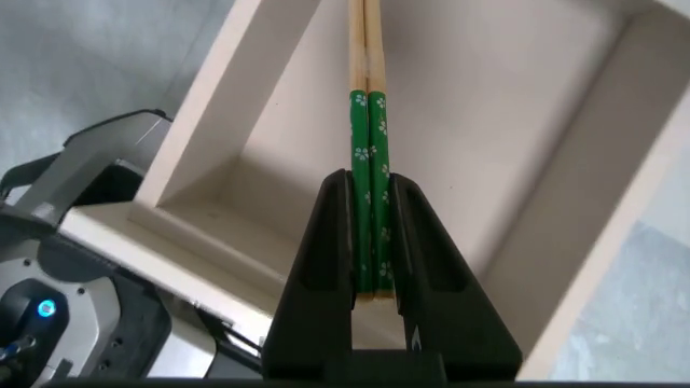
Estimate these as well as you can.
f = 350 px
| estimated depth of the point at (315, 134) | 398 mm |
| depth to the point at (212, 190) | 380 mm |
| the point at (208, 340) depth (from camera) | 362 mm |
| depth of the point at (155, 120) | 559 mm |
